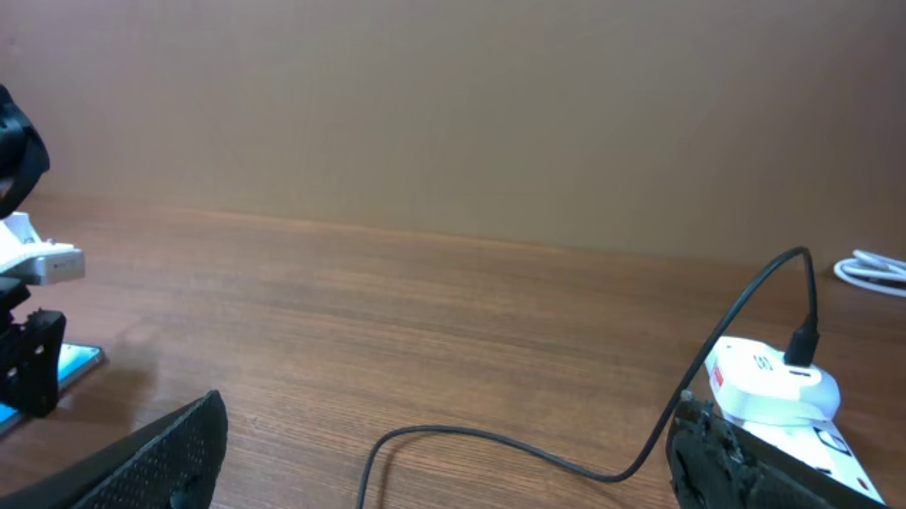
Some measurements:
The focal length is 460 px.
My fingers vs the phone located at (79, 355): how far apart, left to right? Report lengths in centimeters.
31.8 to the left

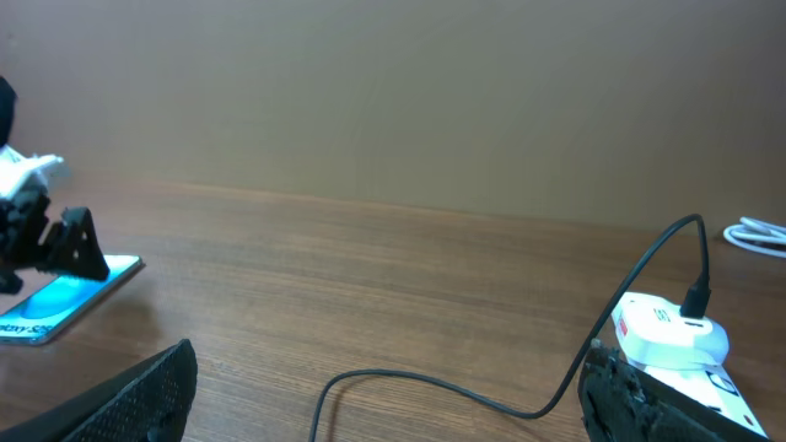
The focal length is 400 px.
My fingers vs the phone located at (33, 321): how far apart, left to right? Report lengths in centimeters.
33.9 to the left

